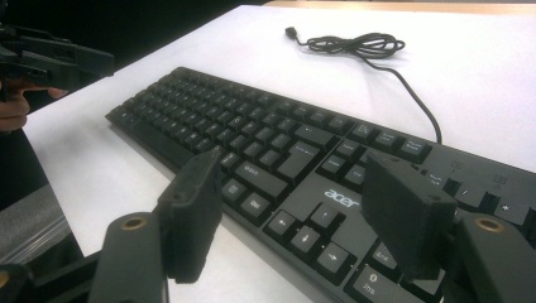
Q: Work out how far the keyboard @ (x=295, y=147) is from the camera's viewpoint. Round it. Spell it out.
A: nine inches
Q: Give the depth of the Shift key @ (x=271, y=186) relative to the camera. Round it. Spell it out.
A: eight inches
